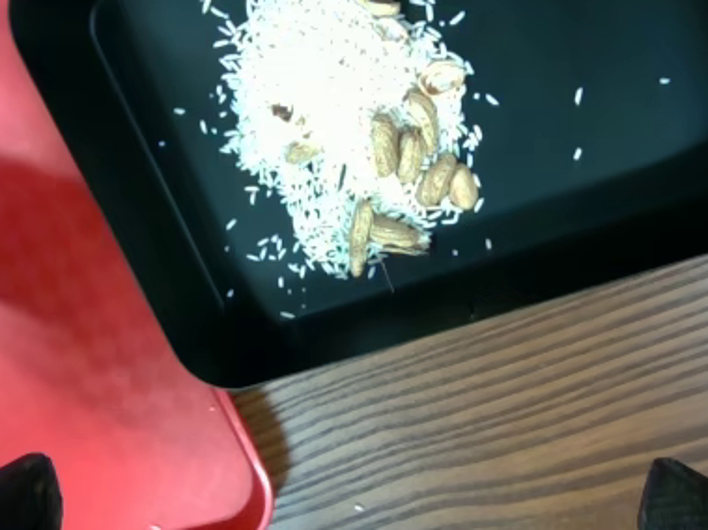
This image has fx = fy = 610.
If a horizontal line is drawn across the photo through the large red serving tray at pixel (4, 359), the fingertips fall below it.
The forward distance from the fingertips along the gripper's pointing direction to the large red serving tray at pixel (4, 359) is 20.6cm.
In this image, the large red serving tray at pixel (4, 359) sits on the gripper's left.
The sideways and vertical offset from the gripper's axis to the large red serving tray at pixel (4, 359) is 19.1cm left and 11.4cm down.
